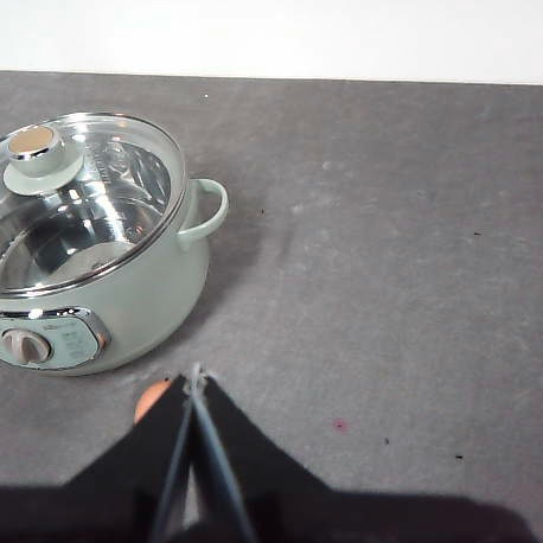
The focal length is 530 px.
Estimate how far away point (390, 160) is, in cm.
62.5
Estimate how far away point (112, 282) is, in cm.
40.7
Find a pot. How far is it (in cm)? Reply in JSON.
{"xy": [77, 286], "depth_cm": 39.9}
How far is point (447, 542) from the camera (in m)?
0.054
